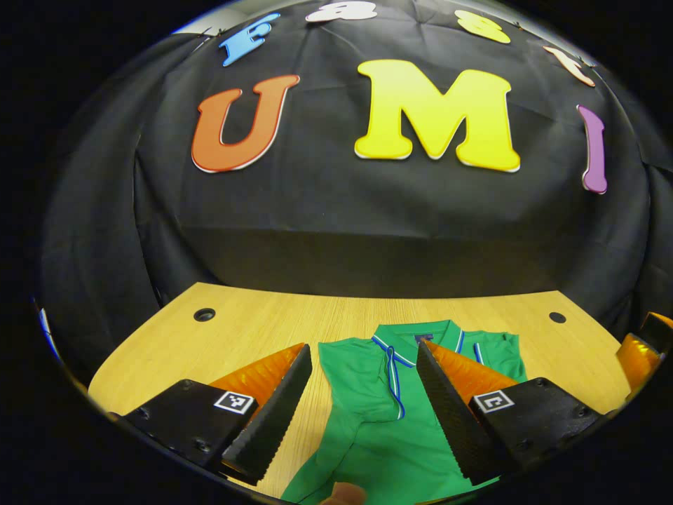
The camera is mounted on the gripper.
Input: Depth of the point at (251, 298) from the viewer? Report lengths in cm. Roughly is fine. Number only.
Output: 49
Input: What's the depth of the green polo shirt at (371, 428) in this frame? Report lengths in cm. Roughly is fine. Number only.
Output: 18
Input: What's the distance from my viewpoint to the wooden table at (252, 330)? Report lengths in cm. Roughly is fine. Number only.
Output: 38
